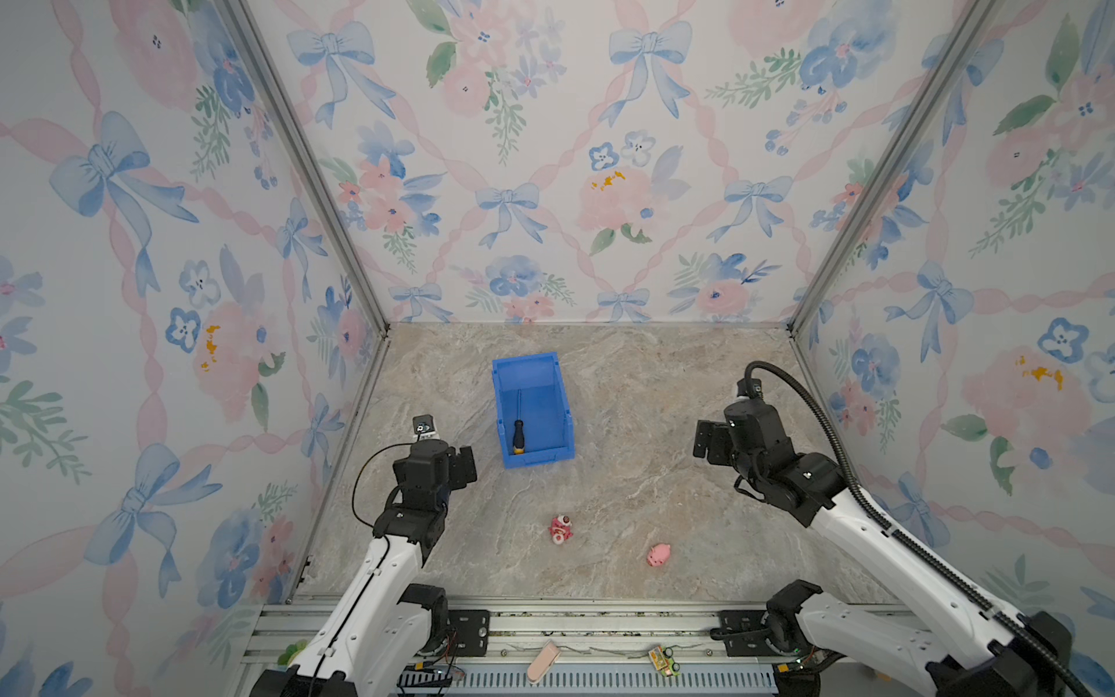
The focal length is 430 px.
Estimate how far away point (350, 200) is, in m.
0.967
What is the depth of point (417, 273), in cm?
113.1
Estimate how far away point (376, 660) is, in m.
0.530
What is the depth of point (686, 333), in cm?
121.3
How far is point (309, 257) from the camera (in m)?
0.925
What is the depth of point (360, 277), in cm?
110.5
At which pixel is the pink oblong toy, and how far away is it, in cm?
(547, 658), 71.1 cm
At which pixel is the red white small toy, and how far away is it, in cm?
(560, 530), 82.9 cm
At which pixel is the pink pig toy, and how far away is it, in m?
(658, 555), 0.823 m
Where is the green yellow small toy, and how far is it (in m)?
(660, 656), 0.712 m
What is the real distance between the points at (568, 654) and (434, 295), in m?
0.901
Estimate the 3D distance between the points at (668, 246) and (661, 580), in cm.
74.9
